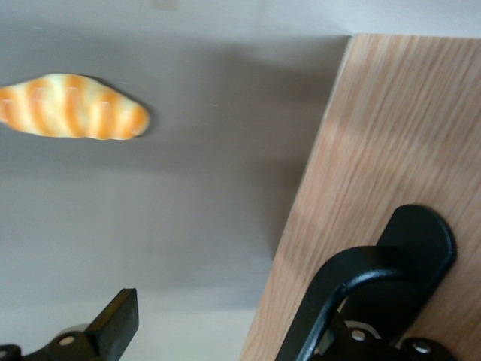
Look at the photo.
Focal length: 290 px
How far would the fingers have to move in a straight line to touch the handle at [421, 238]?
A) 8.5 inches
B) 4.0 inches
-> B)
